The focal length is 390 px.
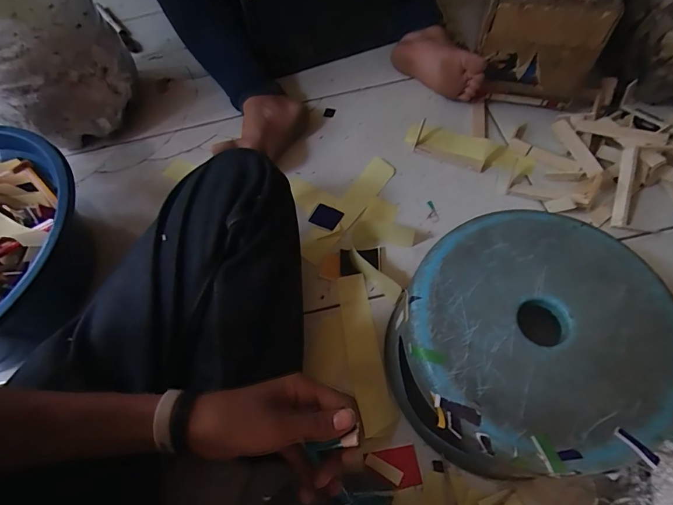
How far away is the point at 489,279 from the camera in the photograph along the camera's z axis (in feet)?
1.192

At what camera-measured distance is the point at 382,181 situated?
61.2cm

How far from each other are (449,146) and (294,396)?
1.588ft

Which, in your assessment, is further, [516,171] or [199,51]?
[199,51]

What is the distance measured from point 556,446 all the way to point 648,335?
0.128 meters

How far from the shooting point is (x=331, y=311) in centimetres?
52.5

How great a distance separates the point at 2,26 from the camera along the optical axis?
536 millimetres

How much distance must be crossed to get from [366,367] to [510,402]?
0.198 meters

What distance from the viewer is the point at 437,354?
12.93 inches

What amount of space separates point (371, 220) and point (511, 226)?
0.231 m

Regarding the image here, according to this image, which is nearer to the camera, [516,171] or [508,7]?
[508,7]

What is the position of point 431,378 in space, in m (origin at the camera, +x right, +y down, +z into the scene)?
(0.079, 0.104, 0.323)

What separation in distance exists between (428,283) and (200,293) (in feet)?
0.765

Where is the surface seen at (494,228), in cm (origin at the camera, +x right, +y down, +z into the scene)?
(15.2, -2.3, 37.9)

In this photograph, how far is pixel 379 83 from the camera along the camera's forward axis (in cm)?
71.7

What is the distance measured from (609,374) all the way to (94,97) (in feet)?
2.656

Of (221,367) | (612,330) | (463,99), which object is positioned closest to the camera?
(612,330)

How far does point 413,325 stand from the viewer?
34.5cm

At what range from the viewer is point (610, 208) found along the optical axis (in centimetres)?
55.9

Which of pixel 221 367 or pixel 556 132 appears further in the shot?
pixel 556 132

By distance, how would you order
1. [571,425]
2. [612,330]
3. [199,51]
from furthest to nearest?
[199,51] > [612,330] > [571,425]

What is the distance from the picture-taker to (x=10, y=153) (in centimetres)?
54.9

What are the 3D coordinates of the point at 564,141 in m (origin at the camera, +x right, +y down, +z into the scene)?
(0.347, -0.169, 0.603)
